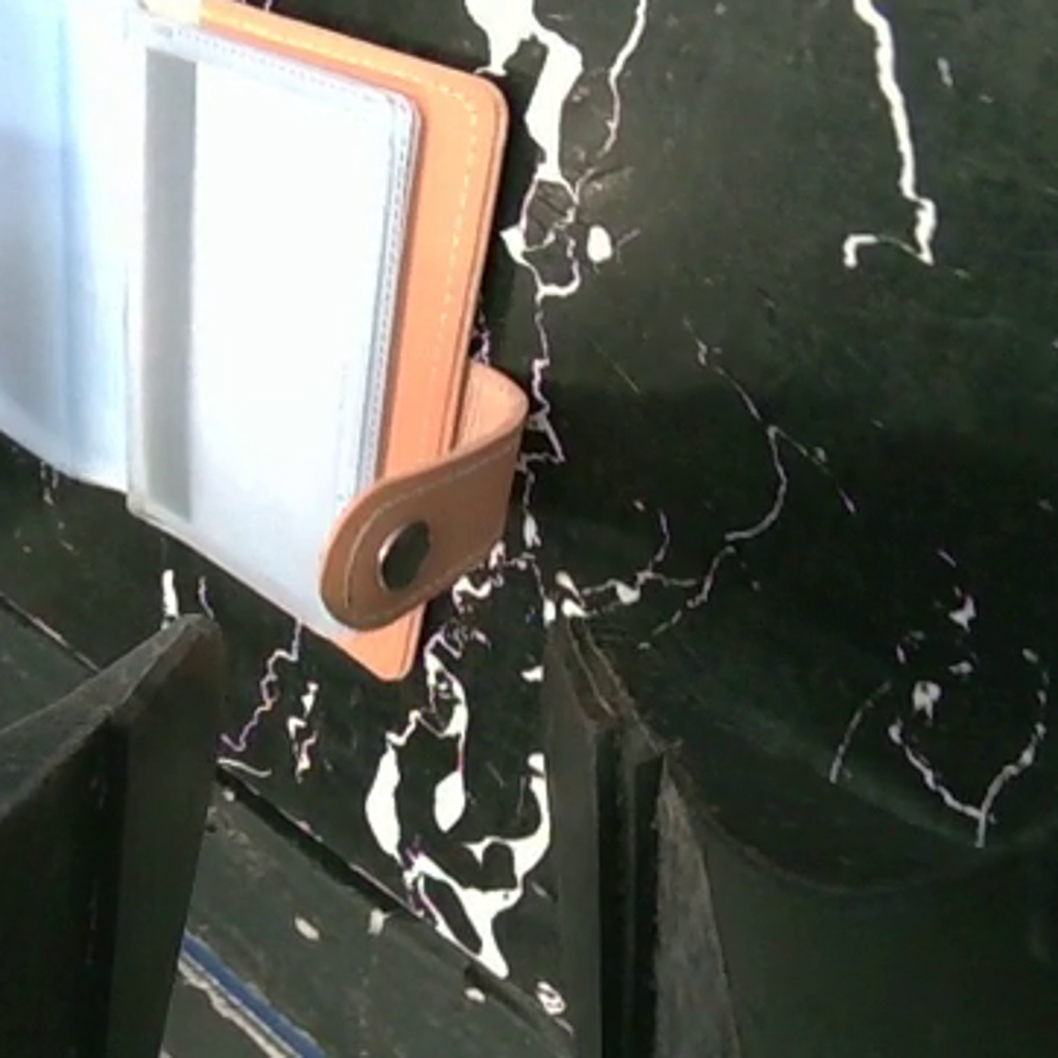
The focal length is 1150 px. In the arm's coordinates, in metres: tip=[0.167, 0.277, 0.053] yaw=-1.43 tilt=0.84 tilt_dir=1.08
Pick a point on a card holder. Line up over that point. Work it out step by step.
Card holder: at (191, 217)
Going straight down, the gripper lands at: (417, 616)
Error right in the image: about -0.068 m
Error up in the image: about 0.041 m
Image right, in the arm's axes = (cos(yaw), sin(yaw)) = (cos(-1.43), sin(-1.43)) = (0.140, -0.990)
Image up, in the arm's axes = (-sin(yaw), cos(yaw)) = (0.990, 0.140)
Move = error right * image right + error up * image up = -0.068 * (0.140, -0.990) + 0.041 * (0.990, 0.140) = (0.031, 0.073) m
Goal = tip + move = (0.167, 0.277) + (0.031, 0.073) = (0.198, 0.350) m
Distance to move = sqrt(0.031^2 + 0.073^2) = 0.079 m
Already lined up (within 0.02 m)? 0.079 >= 0.02, so no
